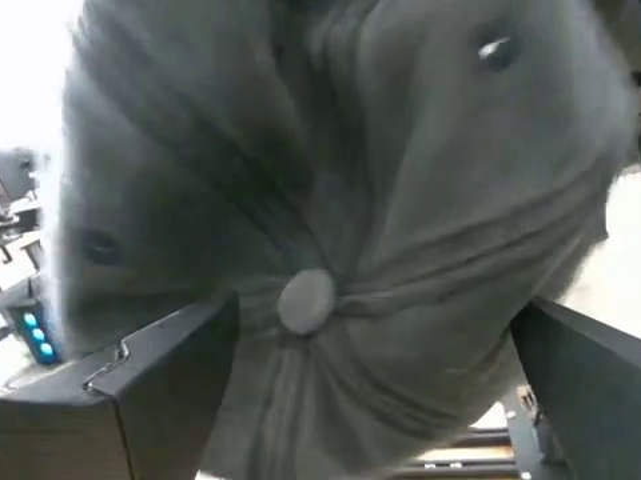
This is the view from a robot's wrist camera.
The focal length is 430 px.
What distance is there between the raised hat at (339,240) and the paler grey top button at (302,300)?
0.017 metres
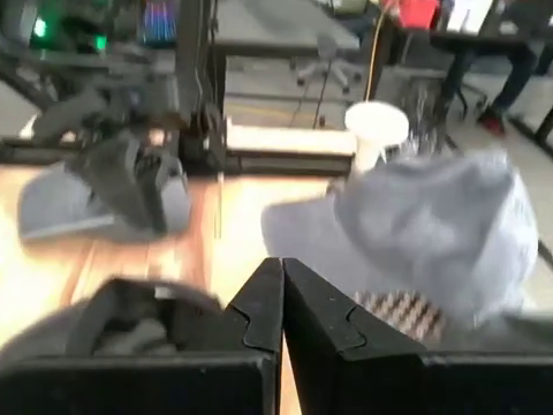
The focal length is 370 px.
What distance is there between the rack at (282,300) and pixel (423,30)?
2.444 metres
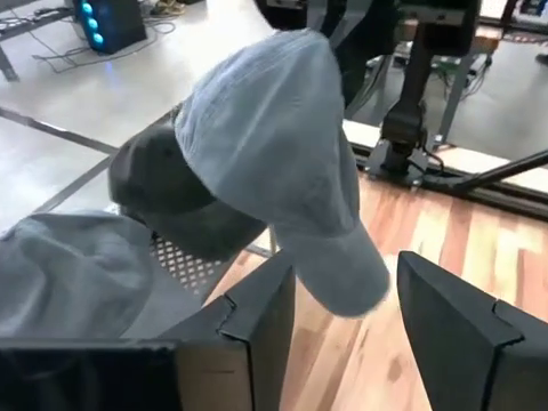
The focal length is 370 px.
What distance is there between pixel (337,331) and the dark cap at (156,184)?
0.340 metres
